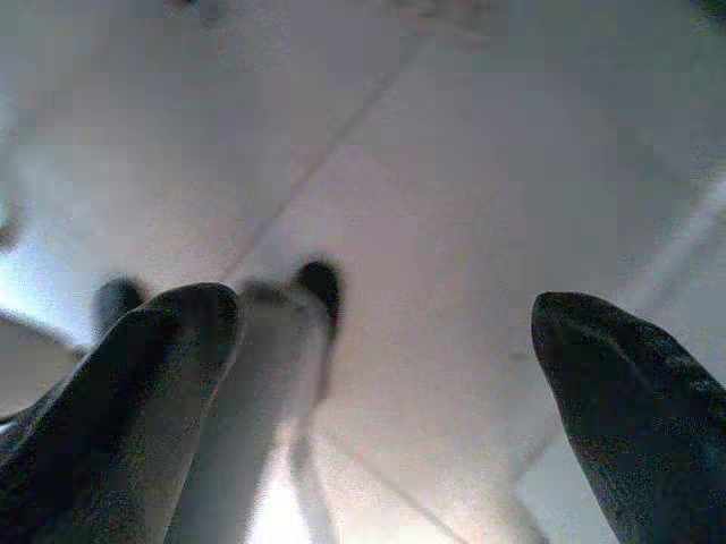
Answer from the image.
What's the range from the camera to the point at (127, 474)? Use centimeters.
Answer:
About 6.0 cm.
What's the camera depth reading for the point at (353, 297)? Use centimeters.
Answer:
About 61.0 cm.
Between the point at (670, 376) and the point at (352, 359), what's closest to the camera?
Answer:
The point at (670, 376).
